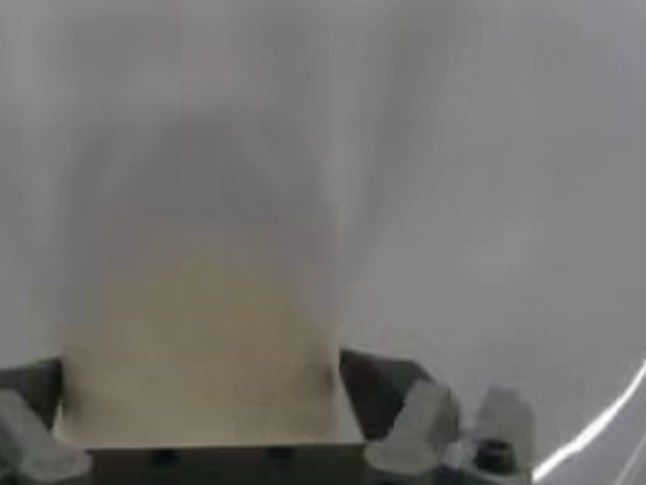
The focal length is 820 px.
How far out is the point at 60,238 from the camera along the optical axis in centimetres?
23.7

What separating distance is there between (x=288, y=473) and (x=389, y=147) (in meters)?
0.13

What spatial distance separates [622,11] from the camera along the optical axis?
27.5 centimetres

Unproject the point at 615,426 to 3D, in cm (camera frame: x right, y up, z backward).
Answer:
(9.2, -5.9, -28.6)

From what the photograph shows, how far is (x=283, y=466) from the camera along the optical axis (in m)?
0.17

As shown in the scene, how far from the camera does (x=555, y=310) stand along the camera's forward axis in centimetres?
28.0

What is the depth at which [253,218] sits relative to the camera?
0.25 metres

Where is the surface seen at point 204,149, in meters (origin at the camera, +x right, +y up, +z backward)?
(-0.037, 0.029, -0.250)

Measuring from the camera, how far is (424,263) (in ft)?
0.89

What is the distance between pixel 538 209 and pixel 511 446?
0.12m

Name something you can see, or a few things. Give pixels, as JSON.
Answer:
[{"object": "baozi", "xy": [206, 313]}]

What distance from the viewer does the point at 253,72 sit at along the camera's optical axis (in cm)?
25.3

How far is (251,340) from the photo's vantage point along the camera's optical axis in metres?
0.24

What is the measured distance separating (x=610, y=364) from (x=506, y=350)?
35 millimetres

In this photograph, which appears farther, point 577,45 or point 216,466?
point 577,45

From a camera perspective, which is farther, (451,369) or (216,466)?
(451,369)

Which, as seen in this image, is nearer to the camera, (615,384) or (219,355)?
(219,355)
